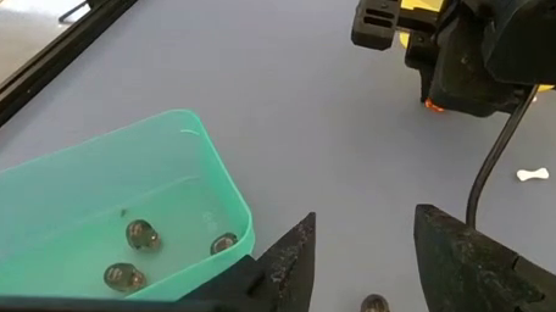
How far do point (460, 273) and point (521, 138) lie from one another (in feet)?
1.04

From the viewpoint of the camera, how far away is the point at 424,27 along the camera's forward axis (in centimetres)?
29.2

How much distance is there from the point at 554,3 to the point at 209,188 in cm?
26.0

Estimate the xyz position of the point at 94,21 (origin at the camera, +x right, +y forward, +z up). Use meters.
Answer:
(-0.214, 0.487, 0.159)

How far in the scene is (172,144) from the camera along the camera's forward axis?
0.31 meters

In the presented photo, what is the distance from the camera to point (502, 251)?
7.2cm

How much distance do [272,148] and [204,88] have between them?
0.364 ft

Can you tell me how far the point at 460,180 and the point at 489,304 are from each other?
0.887ft

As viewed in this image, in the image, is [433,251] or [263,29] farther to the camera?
[263,29]

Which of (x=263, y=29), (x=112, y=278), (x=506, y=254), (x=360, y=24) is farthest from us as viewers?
(x=263, y=29)

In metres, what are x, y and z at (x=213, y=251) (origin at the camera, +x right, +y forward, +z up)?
(-0.043, 0.278, -0.066)

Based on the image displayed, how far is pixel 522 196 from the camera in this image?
29.4 centimetres

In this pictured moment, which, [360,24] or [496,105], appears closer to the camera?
[496,105]

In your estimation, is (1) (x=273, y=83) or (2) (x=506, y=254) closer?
(2) (x=506, y=254)

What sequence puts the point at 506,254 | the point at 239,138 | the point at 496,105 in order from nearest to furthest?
the point at 506,254
the point at 496,105
the point at 239,138

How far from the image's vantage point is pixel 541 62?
178 millimetres

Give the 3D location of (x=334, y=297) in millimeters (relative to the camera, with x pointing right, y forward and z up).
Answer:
(38, 260, -95)

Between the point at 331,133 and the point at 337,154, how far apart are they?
0.084ft

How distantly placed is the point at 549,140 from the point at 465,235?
0.32 meters

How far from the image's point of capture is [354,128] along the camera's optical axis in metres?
0.36

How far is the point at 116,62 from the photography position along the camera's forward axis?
451 mm

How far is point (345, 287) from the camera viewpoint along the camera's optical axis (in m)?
0.26

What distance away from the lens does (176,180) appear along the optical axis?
336 mm
